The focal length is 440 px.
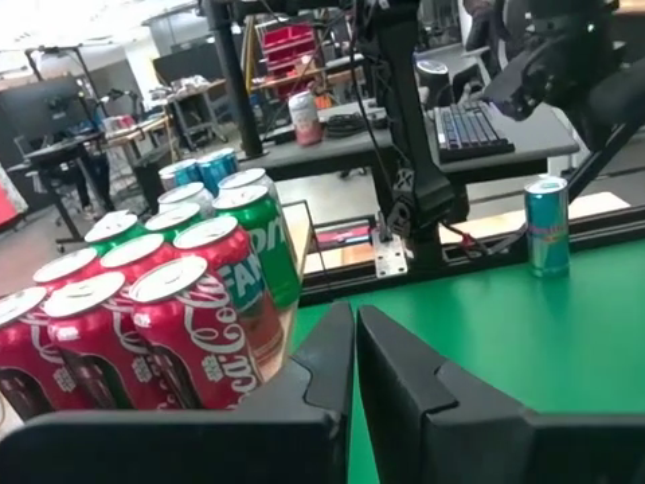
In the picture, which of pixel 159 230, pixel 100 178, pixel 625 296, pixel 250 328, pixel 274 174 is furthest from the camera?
pixel 100 178

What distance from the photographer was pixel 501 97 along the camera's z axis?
406 mm

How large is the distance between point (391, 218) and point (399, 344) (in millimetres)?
610

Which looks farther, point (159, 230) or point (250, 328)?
point (159, 230)

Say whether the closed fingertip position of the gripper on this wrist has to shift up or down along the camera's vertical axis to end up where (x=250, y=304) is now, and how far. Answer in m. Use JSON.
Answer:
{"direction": "down", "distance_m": 0.031}

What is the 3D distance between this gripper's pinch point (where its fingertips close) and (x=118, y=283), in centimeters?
24.5

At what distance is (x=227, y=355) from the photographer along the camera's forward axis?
28.9cm

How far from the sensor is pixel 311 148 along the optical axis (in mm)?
1078

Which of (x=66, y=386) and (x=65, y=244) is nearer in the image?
(x=66, y=386)

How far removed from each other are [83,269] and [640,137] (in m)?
3.685

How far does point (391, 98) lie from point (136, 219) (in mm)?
365

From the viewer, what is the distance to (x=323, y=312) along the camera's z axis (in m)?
0.692

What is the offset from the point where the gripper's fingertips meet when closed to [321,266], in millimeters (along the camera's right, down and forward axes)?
(-10, 25, 681)

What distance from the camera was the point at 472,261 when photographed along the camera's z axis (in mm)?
679

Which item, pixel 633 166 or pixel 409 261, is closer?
pixel 409 261

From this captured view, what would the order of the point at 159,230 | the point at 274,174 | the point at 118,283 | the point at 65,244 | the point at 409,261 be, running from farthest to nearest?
the point at 65,244, the point at 274,174, the point at 409,261, the point at 159,230, the point at 118,283

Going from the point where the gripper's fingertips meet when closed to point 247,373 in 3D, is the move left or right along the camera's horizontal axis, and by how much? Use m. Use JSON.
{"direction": "left", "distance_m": 0.061}

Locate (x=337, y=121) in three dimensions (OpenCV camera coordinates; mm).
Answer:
(39, -309, 1120)

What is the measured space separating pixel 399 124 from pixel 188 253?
1.259ft

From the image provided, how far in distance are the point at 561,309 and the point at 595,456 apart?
597 millimetres

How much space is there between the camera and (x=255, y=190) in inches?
16.51

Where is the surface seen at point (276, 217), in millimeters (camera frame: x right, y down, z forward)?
(-44, -23, 411)

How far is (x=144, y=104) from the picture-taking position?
4.853m

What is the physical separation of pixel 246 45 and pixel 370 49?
0.626m

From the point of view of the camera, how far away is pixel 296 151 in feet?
3.568

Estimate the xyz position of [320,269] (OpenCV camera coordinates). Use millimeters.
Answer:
(-4, 49, 779)

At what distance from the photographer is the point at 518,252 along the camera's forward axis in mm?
665
